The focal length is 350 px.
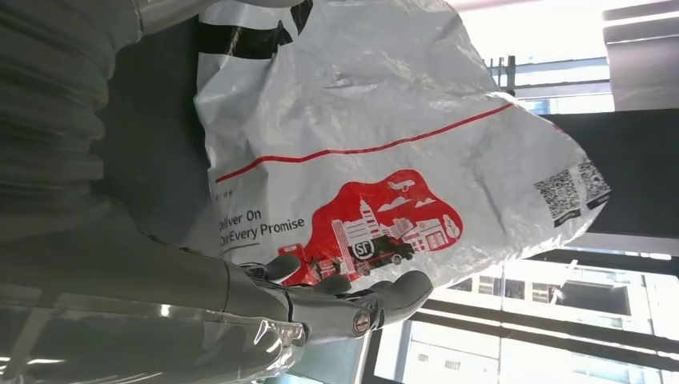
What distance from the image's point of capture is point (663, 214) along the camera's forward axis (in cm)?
30.8

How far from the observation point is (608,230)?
0.315 metres

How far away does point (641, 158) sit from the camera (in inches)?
13.34

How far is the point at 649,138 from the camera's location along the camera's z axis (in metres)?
0.347

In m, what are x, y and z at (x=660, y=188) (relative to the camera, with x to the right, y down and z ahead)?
(0.302, -0.008, 0.319)

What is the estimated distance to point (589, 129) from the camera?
1.225 feet

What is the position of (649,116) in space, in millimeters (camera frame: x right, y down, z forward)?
(327, -84, 358)

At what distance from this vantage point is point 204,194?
28.7 cm

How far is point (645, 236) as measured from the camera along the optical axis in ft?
1.000

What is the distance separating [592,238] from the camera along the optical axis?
1.065 ft

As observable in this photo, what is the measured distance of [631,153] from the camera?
0.345 metres
